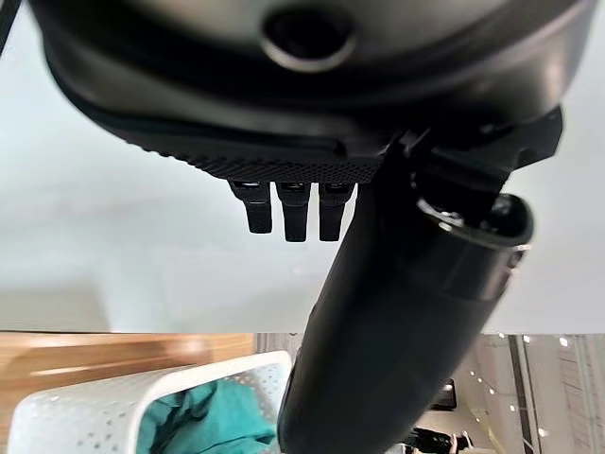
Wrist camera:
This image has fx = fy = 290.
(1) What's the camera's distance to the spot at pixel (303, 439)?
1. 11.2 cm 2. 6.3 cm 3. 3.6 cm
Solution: 1.
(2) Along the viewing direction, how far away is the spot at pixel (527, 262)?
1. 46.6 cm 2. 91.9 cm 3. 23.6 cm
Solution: 3.
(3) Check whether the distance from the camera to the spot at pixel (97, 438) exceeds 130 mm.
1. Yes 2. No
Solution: 1.
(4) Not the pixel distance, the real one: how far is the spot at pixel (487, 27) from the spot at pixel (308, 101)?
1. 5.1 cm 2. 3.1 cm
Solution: 2.
